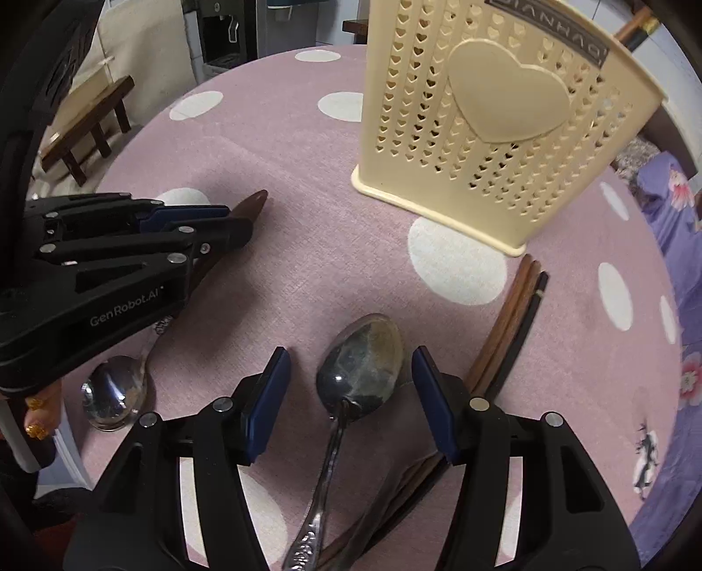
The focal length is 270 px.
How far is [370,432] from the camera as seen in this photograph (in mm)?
113

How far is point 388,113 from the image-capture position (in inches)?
4.60

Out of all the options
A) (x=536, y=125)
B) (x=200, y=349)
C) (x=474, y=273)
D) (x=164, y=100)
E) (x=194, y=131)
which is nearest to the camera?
(x=536, y=125)

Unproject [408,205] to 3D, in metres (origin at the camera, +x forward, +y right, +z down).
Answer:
(0.167, 0.037, -0.051)

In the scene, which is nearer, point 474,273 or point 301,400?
point 301,400

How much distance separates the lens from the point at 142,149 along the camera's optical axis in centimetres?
18.8

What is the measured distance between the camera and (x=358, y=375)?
110 mm

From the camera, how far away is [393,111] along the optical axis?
114mm

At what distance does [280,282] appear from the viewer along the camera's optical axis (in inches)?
5.58

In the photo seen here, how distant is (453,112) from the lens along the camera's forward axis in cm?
10.1

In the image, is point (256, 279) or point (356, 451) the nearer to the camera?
point (356, 451)

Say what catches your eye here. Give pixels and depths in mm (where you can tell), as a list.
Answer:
- steel spoon (362, 365): 112 mm
- low wooden stool (84, 128)

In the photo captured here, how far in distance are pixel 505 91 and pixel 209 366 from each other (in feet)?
0.62

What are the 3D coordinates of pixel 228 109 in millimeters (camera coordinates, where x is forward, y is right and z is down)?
(217, -128, -181)

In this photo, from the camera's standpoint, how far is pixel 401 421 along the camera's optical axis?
0.382 ft

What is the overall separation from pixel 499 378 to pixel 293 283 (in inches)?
4.85

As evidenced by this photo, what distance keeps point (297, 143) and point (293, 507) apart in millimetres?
240

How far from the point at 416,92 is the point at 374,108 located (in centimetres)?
2.6
